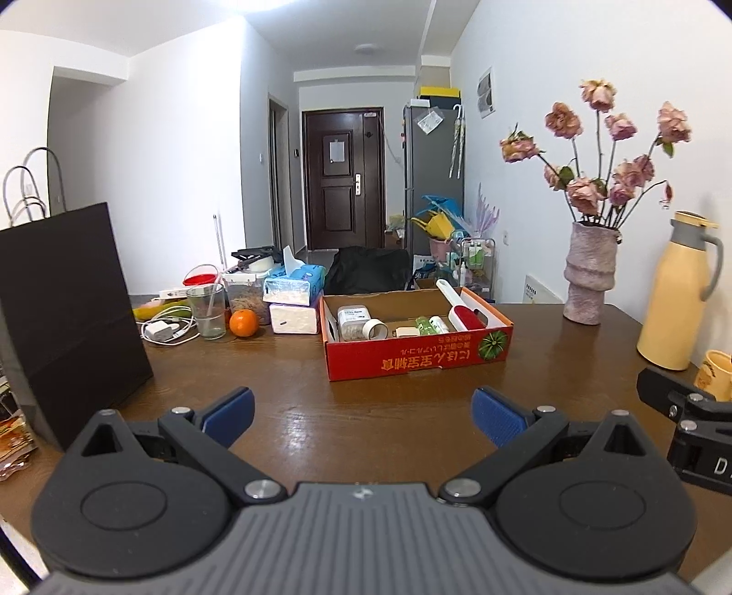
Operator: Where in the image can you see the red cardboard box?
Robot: (412, 359)
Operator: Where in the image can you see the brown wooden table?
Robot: (275, 380)
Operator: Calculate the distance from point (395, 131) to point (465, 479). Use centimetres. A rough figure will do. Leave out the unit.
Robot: 505
